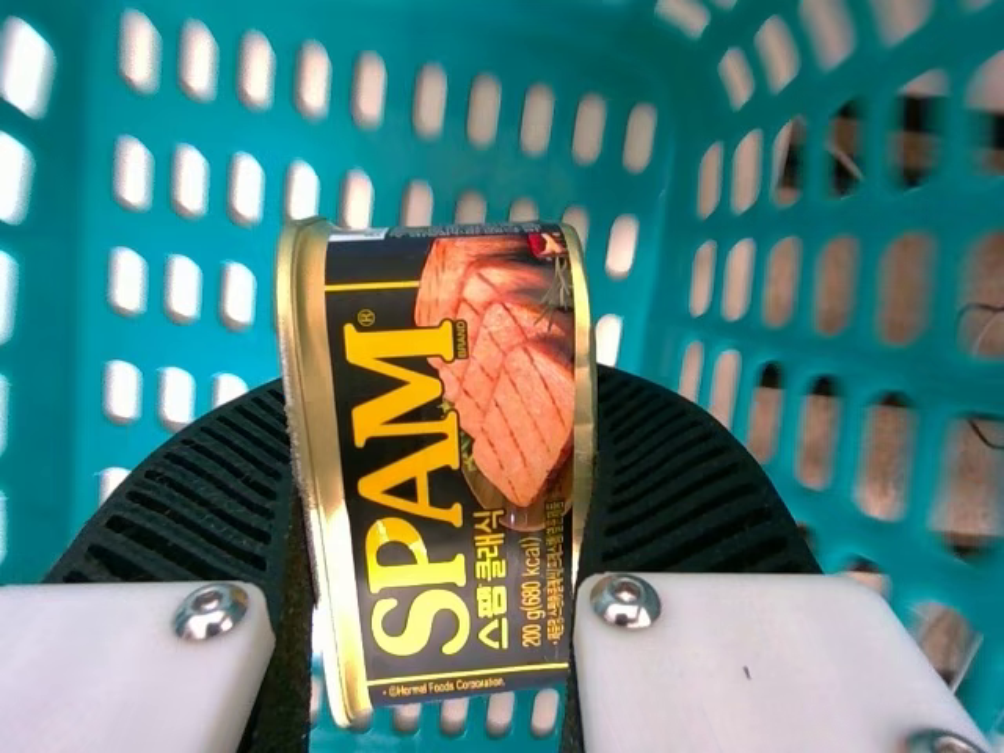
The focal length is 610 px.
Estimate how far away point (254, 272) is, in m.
0.21
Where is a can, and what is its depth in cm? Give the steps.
Position in the image: (457, 535)
Edge pixels: (423, 229), (476, 693)
Apparent size = √((476 - 423)² + (693 - 229)²) = 467 px
Actual size ≈ 8.1 cm
Distance from the camera = focal length · actual size / apparent size = 610 · 8.1 / 467 = 10.6 cm
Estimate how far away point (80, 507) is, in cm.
21.3
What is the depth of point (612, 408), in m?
0.11
